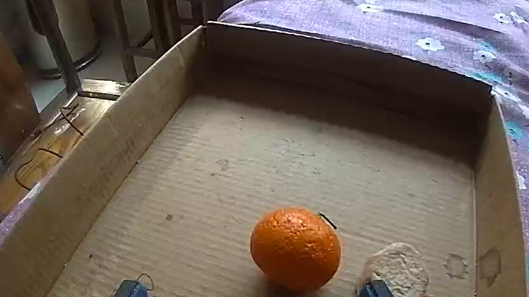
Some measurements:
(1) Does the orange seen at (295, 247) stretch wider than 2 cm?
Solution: Yes
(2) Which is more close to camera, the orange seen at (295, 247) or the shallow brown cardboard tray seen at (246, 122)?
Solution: The orange
